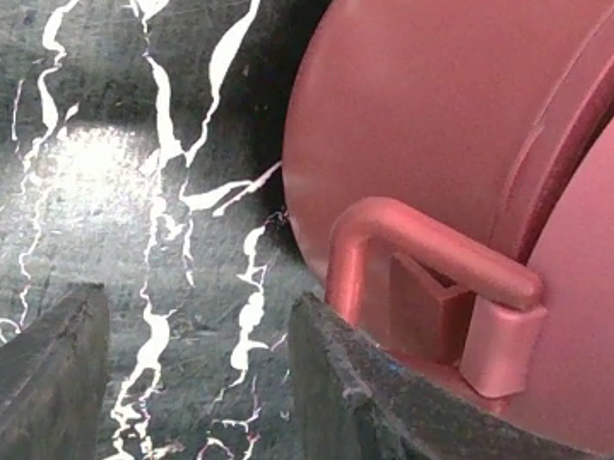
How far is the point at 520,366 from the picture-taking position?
0.134 meters

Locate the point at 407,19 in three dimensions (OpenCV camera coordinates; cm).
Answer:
(2.2, -4.6, 16.5)

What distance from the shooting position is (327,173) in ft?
0.596

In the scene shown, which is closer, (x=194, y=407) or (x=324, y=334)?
(x=324, y=334)

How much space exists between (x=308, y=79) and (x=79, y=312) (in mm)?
94

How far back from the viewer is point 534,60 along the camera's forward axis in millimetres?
139

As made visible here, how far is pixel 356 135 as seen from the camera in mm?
171

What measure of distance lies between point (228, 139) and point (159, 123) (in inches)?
0.87

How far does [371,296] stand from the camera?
16.0 cm

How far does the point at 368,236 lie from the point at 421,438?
3.08 inches

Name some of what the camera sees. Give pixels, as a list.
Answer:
- wire latch (447, 250)

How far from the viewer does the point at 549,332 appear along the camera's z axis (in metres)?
0.130

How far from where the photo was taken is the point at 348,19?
180 millimetres

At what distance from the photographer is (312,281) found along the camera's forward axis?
251mm

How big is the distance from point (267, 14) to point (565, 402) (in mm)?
125

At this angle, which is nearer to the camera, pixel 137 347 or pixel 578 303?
pixel 578 303

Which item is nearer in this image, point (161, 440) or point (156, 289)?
point (156, 289)

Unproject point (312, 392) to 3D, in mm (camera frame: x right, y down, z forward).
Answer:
(0, 25, 116)
